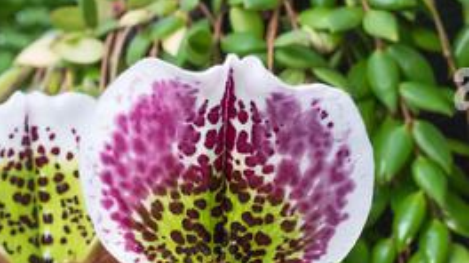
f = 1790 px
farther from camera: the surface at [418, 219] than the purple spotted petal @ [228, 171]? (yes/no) Yes.
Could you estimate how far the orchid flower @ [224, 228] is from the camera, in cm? It's about 44.7 cm away.
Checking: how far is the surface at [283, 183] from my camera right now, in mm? About 434 mm from the camera.
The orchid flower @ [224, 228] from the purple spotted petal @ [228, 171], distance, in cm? It's about 1.8 cm.
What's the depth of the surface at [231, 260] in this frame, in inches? Close to 17.9 in.
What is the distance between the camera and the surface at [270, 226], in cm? Close to 44.5 cm.
